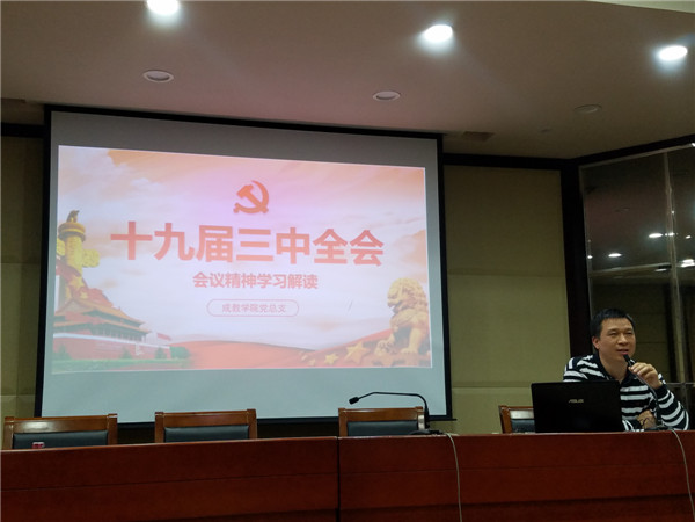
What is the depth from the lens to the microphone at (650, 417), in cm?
208.0
